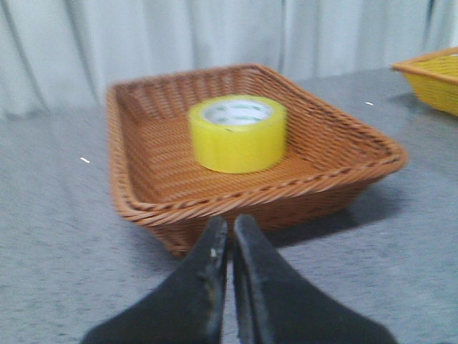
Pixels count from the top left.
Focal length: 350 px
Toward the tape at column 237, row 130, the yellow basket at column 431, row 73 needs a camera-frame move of 10.5 in left, 3.4 in down and 5.3 in back.
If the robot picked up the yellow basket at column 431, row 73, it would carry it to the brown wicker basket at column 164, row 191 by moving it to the left in the frame.
